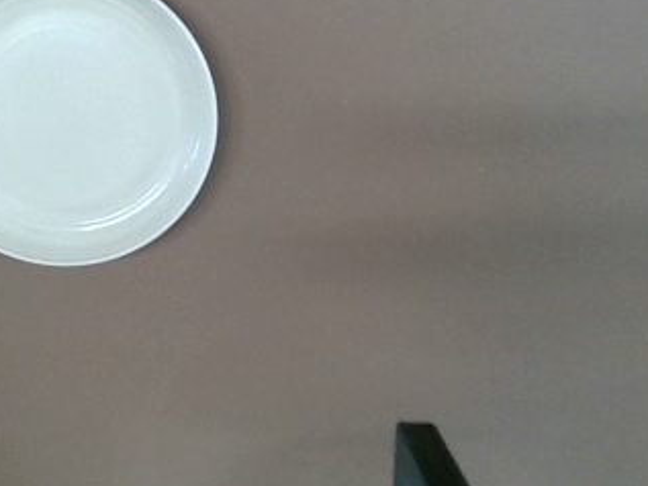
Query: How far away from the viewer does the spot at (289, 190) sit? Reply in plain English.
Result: Close to 549 mm.
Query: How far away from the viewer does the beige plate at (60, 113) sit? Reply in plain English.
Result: It's roughly 500 mm from the lens.
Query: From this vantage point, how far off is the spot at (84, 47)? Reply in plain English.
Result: 487 mm or so.
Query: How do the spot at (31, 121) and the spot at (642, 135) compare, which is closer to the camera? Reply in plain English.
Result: That would be the spot at (31, 121).
